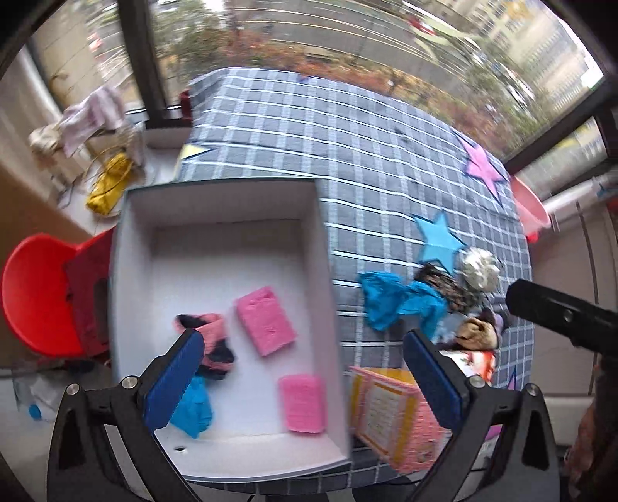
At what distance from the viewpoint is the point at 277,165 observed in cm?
34.9

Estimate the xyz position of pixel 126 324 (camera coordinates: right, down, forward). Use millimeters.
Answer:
(-167, 58, 172)

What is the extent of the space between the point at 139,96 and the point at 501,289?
1.288 m

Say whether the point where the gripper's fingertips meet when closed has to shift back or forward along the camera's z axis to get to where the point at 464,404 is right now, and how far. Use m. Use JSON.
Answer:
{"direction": "back", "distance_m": 0.079}

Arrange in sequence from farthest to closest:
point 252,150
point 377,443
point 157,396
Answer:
1. point 252,150
2. point 377,443
3. point 157,396

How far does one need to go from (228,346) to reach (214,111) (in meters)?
0.402

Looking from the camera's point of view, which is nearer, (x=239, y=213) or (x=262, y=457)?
(x=262, y=457)

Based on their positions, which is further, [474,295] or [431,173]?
[431,173]

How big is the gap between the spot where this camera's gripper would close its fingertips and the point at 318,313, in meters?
0.128

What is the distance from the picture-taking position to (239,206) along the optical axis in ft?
0.885

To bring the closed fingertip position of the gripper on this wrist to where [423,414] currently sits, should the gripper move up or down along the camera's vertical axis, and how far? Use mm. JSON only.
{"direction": "down", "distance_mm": 83}

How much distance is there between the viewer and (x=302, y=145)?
37.1 cm

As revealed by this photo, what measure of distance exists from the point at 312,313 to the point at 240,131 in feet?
1.046

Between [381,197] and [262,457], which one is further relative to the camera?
[381,197]

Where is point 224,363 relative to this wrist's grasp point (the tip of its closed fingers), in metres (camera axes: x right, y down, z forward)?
(-0.085, 0.074, 0.099)

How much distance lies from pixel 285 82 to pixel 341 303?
1.575 ft

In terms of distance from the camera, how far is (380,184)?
383mm

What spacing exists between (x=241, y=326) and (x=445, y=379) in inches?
9.49

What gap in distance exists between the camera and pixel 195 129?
13.34 inches

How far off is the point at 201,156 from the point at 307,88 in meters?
0.292

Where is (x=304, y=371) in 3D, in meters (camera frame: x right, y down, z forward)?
(0.001, 0.132, 0.269)

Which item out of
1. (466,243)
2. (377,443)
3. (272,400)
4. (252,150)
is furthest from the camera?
(466,243)

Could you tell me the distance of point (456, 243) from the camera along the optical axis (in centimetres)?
38.7

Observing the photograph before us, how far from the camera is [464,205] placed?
0.424 meters

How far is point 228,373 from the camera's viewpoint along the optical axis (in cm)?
24.9

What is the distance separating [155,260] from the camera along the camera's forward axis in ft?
0.859

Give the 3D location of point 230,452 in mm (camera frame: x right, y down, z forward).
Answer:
(-87, 227, 207)
